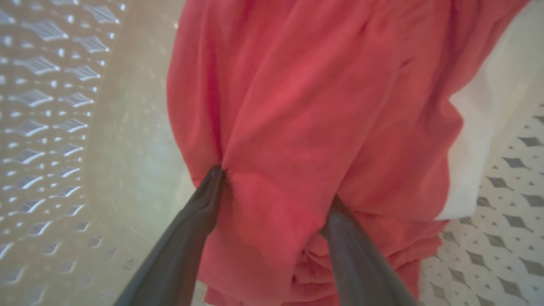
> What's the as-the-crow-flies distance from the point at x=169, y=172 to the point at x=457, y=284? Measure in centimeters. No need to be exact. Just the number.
16
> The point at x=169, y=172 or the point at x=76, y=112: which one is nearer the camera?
point at x=76, y=112
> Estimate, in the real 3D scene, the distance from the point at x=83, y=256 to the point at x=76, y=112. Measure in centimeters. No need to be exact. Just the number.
7
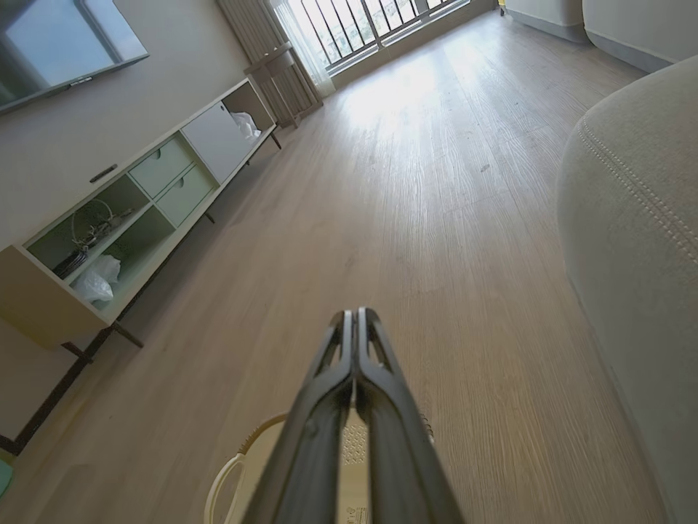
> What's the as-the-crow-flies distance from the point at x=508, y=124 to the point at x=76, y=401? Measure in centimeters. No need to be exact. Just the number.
172
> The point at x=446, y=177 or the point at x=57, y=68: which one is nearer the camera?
point at x=446, y=177
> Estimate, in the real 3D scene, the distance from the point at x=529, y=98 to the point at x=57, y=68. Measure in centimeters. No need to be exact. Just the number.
191
